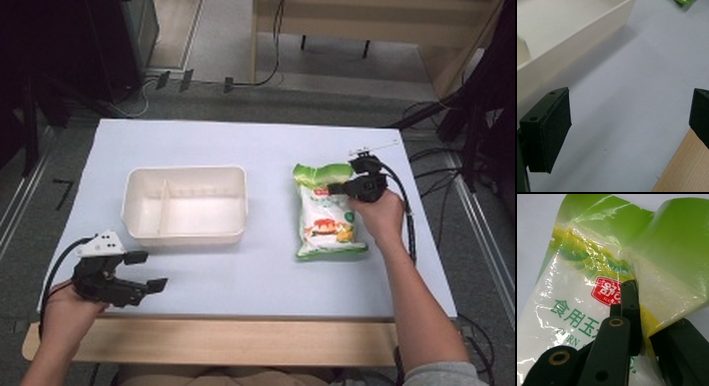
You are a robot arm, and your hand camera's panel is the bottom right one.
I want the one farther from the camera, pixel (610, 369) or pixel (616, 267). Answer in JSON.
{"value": "pixel (616, 267)"}
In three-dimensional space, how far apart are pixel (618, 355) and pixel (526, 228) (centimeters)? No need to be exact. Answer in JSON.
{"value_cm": 22}
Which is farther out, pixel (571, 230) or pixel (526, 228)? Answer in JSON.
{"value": "pixel (526, 228)"}
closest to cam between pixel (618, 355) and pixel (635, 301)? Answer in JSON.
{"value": "pixel (618, 355)"}
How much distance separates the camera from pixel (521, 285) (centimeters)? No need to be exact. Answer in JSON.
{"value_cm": 19}
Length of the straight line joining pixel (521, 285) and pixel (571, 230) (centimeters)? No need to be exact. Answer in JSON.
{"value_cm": 8}
